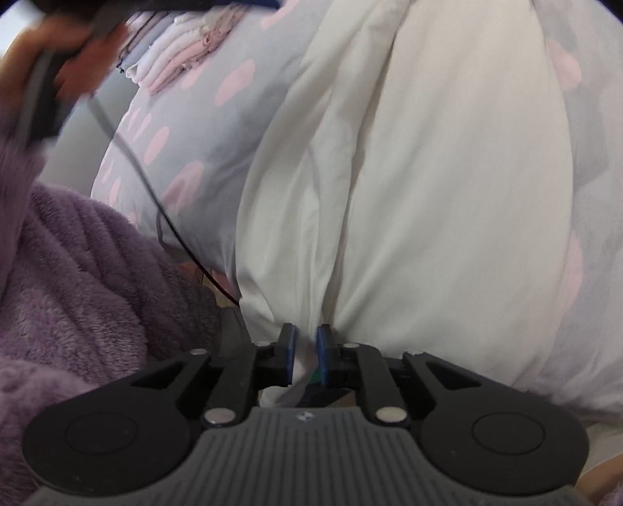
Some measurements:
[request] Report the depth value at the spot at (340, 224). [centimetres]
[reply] 16.9 centimetres
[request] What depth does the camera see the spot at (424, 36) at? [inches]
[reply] 6.4 inches
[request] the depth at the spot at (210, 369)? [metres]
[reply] 0.079 metres
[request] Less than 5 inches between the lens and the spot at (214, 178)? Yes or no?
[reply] no
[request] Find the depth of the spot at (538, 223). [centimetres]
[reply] 10.3 centimetres
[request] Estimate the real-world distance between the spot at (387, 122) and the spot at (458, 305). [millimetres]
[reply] 119 millimetres
